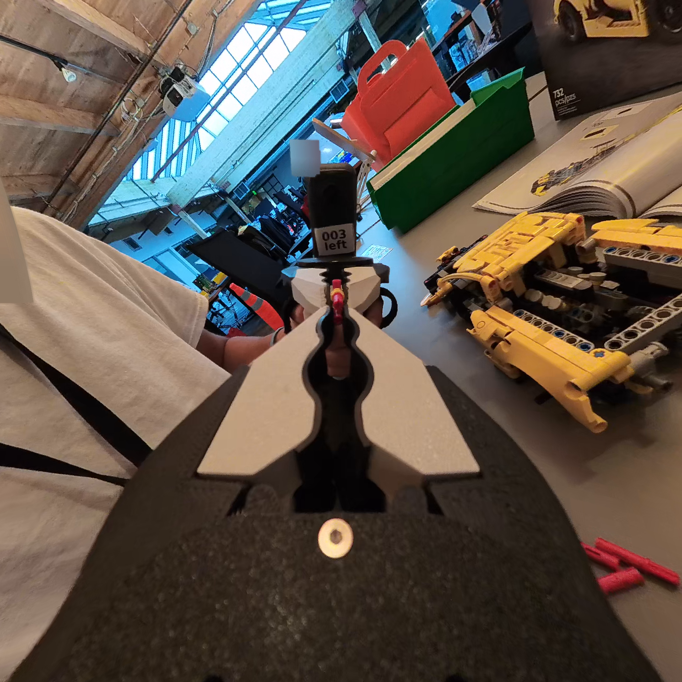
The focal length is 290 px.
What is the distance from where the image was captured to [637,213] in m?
0.22

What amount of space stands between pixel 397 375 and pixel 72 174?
254.56 inches

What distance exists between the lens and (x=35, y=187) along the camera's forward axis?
403.9cm

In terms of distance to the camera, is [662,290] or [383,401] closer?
[383,401]

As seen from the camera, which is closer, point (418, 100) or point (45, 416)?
point (45, 416)

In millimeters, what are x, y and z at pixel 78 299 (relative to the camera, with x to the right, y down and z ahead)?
(-261, -42, 285)

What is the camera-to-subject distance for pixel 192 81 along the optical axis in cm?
379.1

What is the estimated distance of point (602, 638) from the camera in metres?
0.04

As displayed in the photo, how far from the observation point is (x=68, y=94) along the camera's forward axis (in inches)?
140.24

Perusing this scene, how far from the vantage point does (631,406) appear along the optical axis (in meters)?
0.15

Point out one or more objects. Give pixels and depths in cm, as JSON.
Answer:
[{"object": "green bin", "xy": [454, 162], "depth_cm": 50.5}, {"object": "orange bag", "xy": [398, 99], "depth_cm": 90.3}]

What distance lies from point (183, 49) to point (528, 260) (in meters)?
6.00

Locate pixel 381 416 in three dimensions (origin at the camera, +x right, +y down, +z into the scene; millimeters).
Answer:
(11, 20, 77)

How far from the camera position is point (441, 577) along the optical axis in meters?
0.04

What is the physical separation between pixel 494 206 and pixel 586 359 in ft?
1.14

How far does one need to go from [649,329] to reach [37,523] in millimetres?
357

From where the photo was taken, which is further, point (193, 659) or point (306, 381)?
point (306, 381)

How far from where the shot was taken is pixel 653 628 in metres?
0.10
